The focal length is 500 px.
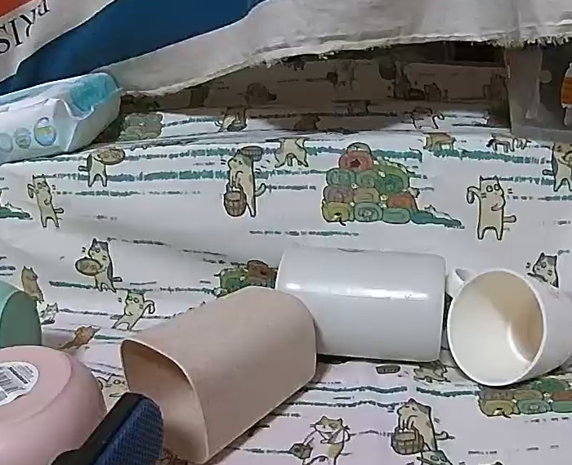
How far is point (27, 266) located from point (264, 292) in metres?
0.286

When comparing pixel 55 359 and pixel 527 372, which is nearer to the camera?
pixel 55 359

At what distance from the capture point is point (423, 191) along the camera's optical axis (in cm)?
38.4

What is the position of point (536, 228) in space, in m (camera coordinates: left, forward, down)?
(-0.203, 0.374, -0.005)

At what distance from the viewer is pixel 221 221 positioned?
0.407m

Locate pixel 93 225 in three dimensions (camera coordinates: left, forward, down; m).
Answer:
(0.176, 0.433, -0.007)

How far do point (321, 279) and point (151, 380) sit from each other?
128 millimetres

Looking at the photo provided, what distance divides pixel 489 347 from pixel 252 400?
179 millimetres

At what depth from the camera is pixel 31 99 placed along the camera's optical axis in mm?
435

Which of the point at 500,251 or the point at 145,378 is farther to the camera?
the point at 500,251

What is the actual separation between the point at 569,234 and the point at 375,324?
0.193 m

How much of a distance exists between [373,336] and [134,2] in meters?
0.368

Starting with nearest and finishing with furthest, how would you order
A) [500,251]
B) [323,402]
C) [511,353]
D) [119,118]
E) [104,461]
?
[104,461]
[323,402]
[511,353]
[500,251]
[119,118]

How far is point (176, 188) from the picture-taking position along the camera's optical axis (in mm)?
409

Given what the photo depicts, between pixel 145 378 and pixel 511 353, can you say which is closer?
pixel 145 378

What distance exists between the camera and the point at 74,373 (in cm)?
17.9

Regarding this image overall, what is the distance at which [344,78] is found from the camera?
52.3 centimetres

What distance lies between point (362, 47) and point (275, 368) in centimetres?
23.4

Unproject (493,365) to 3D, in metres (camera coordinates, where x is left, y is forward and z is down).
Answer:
(-0.144, 0.322, 0.094)

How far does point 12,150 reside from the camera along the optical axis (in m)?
0.430

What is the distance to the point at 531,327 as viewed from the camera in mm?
316

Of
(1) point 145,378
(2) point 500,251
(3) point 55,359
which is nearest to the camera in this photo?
(3) point 55,359

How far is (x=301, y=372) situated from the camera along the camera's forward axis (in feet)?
1.001
